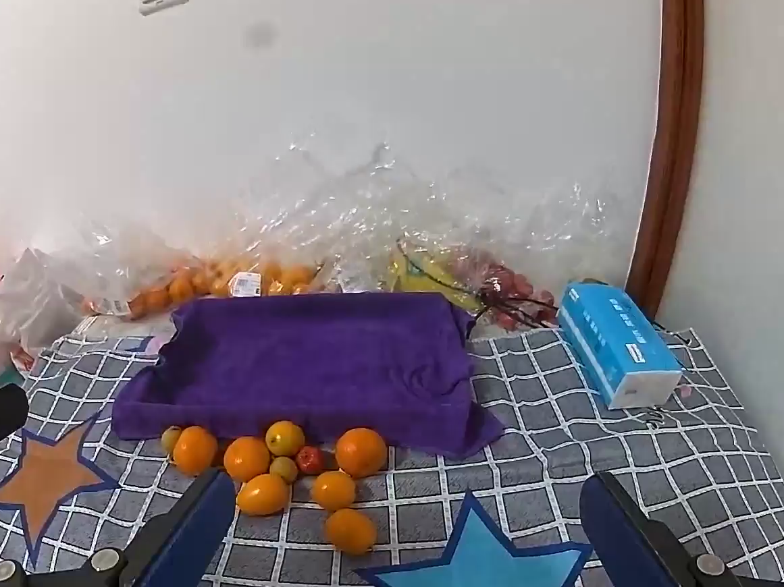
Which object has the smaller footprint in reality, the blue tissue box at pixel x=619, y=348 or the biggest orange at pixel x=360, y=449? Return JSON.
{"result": "biggest orange"}
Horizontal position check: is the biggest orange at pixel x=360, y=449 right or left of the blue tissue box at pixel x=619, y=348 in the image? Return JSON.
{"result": "left"}
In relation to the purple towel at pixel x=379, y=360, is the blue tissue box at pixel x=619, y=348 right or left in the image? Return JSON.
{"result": "right"}
